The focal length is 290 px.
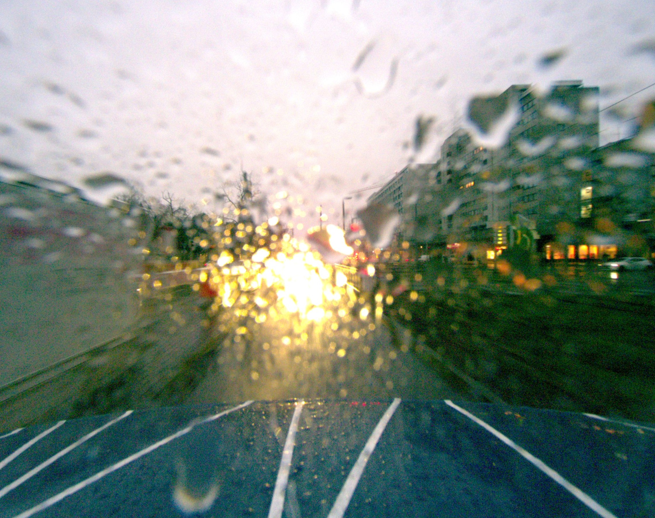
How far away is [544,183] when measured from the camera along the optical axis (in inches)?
2417

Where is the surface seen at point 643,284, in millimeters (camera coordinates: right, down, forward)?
(14244, 1141, 14554)

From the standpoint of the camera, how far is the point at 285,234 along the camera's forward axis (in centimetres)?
7713

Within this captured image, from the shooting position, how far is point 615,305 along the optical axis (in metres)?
10.4

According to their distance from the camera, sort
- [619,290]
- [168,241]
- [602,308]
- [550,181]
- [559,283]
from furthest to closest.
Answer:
[550,181]
[559,283]
[619,290]
[602,308]
[168,241]

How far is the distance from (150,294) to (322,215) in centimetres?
4265

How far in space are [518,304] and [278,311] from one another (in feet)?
27.2

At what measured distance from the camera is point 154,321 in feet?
16.2

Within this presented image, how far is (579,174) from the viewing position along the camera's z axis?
6192 cm

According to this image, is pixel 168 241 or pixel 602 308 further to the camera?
pixel 602 308

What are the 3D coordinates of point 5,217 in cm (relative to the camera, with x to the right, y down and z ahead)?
(-4762, -612, 3759)

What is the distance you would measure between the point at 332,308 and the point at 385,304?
1698 millimetres

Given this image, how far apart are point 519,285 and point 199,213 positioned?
707 inches

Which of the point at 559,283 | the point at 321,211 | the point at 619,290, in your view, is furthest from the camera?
the point at 321,211

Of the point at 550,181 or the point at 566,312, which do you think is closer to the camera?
the point at 566,312

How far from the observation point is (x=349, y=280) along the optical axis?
13400 millimetres

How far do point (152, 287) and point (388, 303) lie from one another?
7.14 metres

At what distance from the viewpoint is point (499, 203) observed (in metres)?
69.6

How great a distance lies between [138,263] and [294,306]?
515 centimetres

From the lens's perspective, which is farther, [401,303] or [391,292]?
[391,292]

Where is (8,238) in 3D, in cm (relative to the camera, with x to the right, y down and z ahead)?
(-4062, -256, 3246)

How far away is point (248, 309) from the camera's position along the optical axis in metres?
8.28

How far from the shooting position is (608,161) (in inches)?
2237
